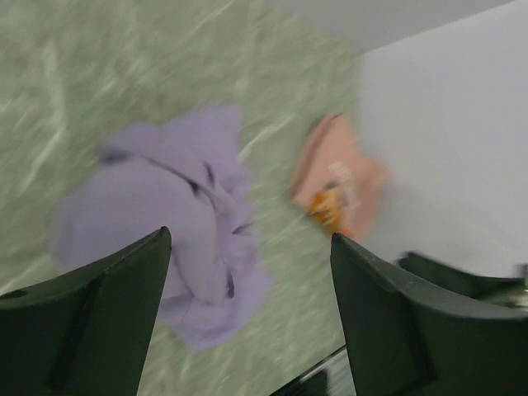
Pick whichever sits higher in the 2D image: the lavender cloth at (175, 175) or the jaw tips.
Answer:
the lavender cloth at (175, 175)
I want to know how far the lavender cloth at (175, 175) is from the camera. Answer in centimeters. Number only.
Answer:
44.5
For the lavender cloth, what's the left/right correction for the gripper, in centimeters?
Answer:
left 11.8
